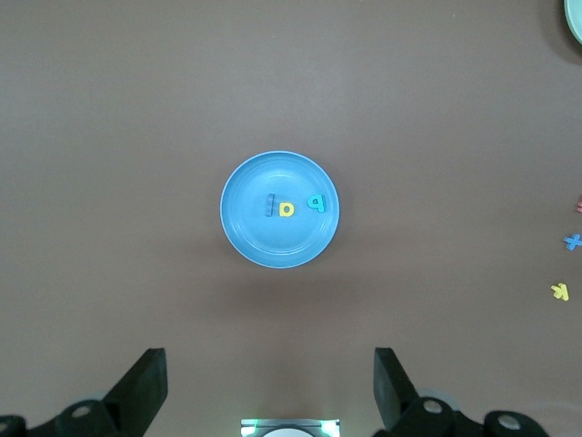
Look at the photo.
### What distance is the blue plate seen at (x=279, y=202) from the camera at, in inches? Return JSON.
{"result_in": 23.8}

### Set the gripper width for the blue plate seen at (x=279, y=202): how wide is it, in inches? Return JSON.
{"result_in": 7.8}

